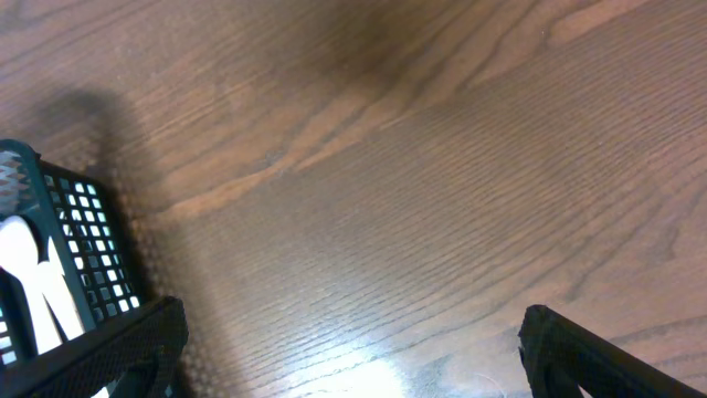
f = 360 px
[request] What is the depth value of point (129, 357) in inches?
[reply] 2.9
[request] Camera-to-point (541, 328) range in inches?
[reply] 3.4
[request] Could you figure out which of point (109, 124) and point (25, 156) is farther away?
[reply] point (109, 124)
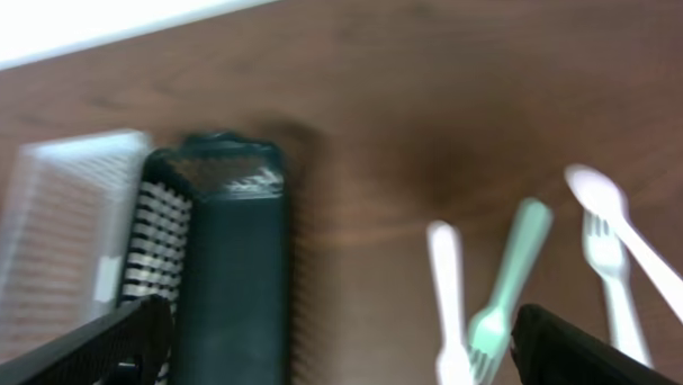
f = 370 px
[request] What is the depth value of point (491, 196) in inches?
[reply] 13.1
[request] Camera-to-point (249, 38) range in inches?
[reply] 17.9
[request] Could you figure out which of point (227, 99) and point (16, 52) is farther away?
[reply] point (16, 52)
